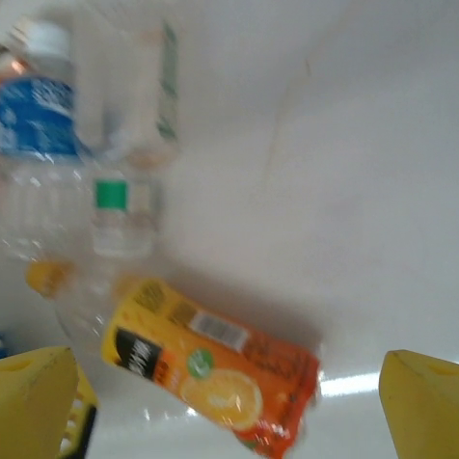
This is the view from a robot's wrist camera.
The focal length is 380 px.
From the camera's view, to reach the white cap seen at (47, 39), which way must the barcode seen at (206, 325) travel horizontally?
left
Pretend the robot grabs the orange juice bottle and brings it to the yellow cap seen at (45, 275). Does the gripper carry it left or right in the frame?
left
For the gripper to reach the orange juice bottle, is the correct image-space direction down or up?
down
